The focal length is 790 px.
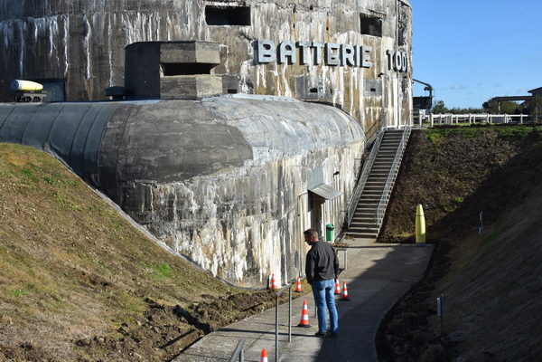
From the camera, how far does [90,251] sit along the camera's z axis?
15.6m

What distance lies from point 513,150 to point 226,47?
43.8ft

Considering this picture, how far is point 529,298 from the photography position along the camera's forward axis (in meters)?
11.4

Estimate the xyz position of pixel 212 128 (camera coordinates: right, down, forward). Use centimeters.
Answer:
(-147, -131, 1989)

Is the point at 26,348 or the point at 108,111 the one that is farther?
the point at 108,111

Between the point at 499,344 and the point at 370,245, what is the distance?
19328mm

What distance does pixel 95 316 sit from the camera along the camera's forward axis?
1236cm

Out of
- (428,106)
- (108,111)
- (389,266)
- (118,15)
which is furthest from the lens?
(428,106)

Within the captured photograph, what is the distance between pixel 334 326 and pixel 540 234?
492 centimetres

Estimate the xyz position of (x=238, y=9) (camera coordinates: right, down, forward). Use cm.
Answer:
(-139, -743, 3431)

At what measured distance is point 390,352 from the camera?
12.4 meters

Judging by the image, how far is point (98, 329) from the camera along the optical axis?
11.8 metres

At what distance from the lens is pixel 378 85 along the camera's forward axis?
39.3 m

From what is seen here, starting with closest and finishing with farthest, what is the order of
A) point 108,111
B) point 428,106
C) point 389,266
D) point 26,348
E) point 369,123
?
1. point 26,348
2. point 108,111
3. point 389,266
4. point 369,123
5. point 428,106

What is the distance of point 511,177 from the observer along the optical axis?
107 ft

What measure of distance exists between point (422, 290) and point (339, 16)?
2021 cm

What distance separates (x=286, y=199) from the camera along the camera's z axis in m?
22.1

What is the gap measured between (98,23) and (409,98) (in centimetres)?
1823

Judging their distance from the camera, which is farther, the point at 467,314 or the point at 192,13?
the point at 192,13

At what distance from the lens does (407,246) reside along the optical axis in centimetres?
2959

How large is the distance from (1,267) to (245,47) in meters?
22.9

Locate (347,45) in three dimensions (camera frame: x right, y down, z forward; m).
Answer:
(3.56, -6.30, 36.88)
